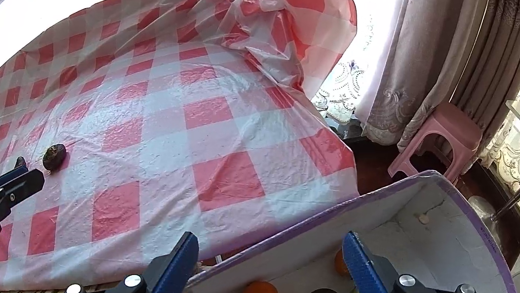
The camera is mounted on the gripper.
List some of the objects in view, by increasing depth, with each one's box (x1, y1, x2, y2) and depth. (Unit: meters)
1. orange fruit: [334, 248, 350, 277]; 0.239 m
2. pink plastic stool: [388, 102, 482, 184]; 0.691 m

